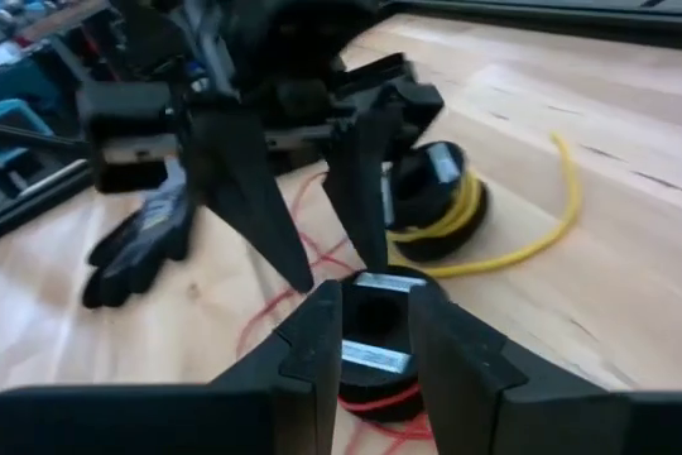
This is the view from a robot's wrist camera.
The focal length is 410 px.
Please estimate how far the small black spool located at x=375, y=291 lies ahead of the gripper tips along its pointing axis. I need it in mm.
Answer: About 74 millimeters
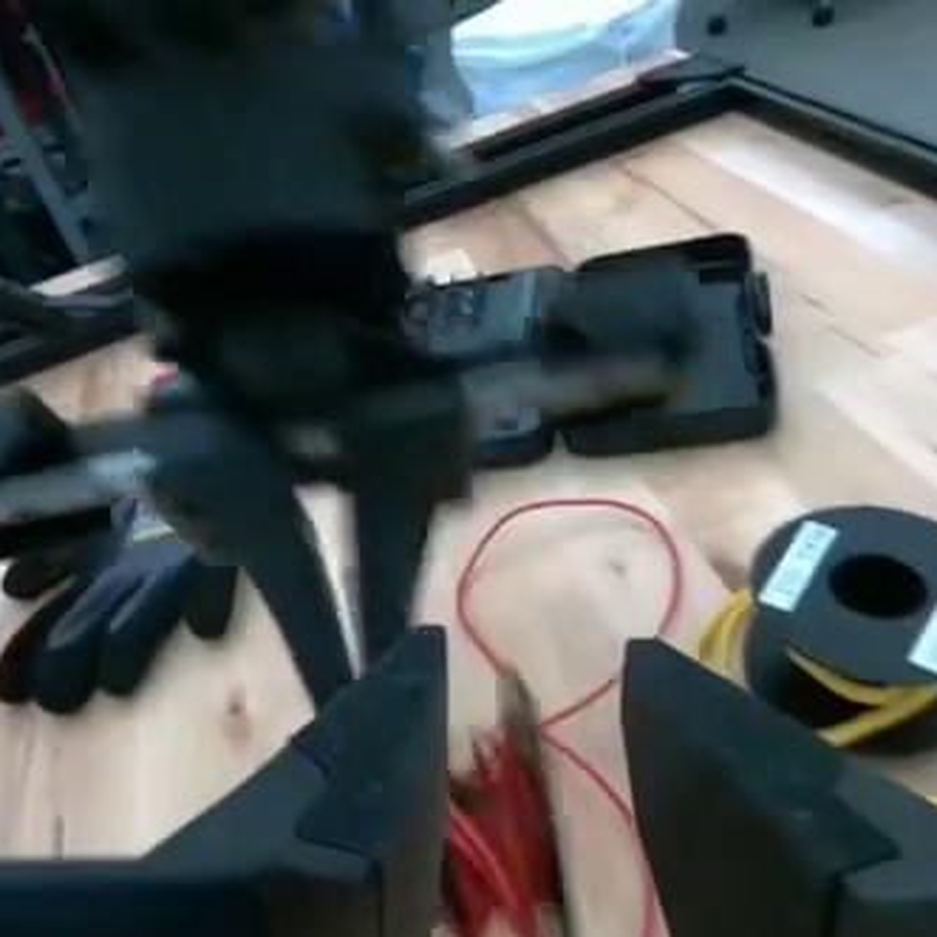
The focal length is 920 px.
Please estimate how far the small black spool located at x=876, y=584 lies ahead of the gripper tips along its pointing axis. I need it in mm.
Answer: About 143 millimeters
